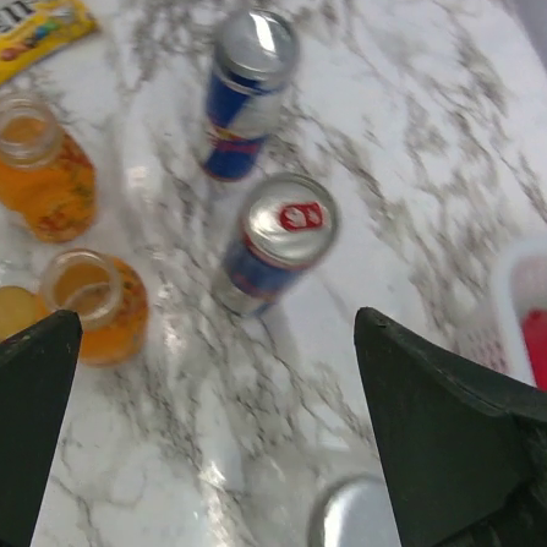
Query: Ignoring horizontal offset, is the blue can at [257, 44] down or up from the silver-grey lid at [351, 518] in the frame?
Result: up
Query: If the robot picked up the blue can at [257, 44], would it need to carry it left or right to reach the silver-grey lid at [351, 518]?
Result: right
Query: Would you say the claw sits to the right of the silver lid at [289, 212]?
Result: no
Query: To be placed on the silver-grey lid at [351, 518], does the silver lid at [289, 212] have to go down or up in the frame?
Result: down
